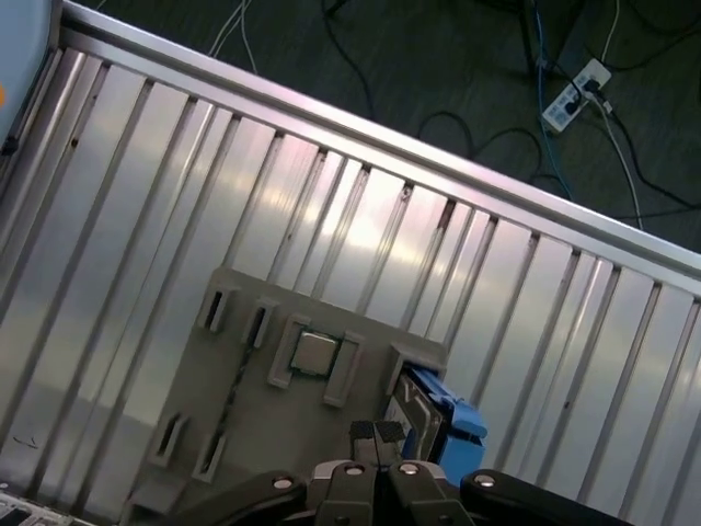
Would the part of the holder at (x=236, y=406) survive a crop that discards the left half of the image?
Options: no | yes
no
Imagine arms parked at each side of the frame. Which arm, right or left, would need to stretch less to reach the holder at (x=236, y=406)?
Options: left | right
left
